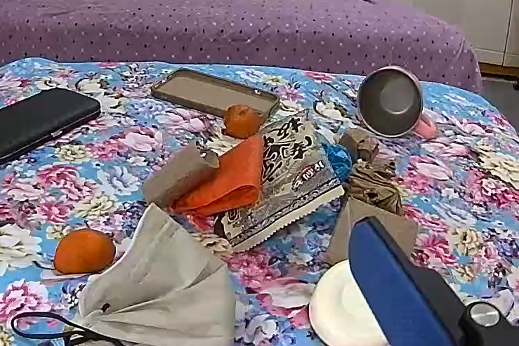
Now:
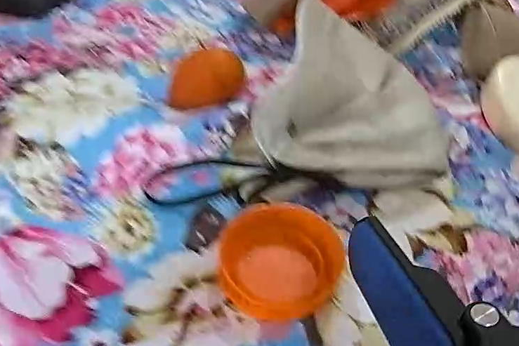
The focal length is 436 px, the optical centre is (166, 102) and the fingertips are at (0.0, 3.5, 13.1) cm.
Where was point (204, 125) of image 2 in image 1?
[63, 289]
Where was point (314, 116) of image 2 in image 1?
[127, 300]
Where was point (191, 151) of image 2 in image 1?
[52, 304]
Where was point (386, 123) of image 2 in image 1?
[182, 313]
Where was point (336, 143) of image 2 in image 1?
[132, 323]
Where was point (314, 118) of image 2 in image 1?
[127, 302]
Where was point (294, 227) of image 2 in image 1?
out of view
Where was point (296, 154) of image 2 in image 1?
[97, 326]
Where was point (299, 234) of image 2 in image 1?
out of view
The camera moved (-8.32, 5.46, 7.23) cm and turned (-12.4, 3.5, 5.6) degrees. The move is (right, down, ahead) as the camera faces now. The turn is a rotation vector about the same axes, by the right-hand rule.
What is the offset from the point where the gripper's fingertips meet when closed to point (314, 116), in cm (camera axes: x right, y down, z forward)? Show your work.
In image 1: (127, 300)
Lens distortion: large, but it mostly cancels out here
With the camera's turn undone = (127, 300) rotated by (12.4, -3.5, -5.6) degrees = (118, 200)
Shift in x = 118 - 314 = -196 px
Pixels from centre = 118 - 166 = -48 px
Depth = (focal length × move right - pixels from centre × move ahead) / shift = (436 × (-8.32) - (-48) × 7.23) / (-196) = (-3627.52 - (-347.04)) / (-196) = -3280.48 / (-196) = 16.7 cm
Right of the camera ≈ 5.9 cm
Down from the camera ≈ 0.5 cm
From the fingertips = (right, down, depth) - fingertips = (5.9, 0.5, 16.7) - (0.0, 3.5, 13.1) = (5.9, -3.0, 3.6) cm
Between the fingers? no
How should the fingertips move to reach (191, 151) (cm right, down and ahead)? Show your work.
In image 1: (52, 304)
Lens distortion: too large to triangulate
Estimated depth ≈ 17.5 cm
Right of the camera = (x - centre x) × depth / focal length = (191 - 166) × 17.5 / 436 = 1.0 cm
Down from the camera = (y - centre y) × depth / focal length = (151 - 102) × 17.5 / 436 = 2.0 cm
From the fingertips = (right, down, depth) - fingertips = (1.0, 2.0, 17.5) - (0.0, 3.5, 13.1) = (1.0, -1.5, 4.4) cm
Between the fingers? no
